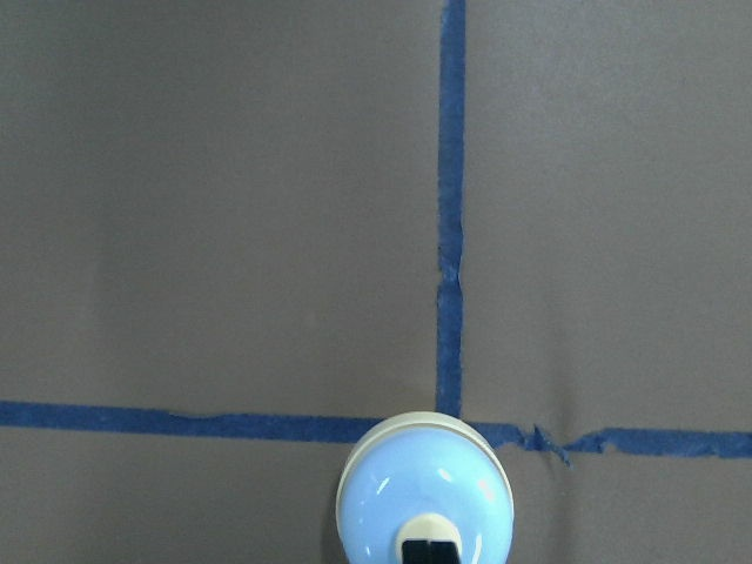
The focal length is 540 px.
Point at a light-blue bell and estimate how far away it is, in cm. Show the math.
Pixel: (425, 498)
Edge pixels: (337, 487), (510, 487)
Size in pixels = 510 − 337 = 173 px
True size ≈ 6.0 cm
Distance = focal length × true size ÷ size in pixels = 540 × 6.0 ÷ 173 = 18.7 cm
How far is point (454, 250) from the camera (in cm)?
21.3
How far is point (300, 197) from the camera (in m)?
0.22
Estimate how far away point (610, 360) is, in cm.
21.0
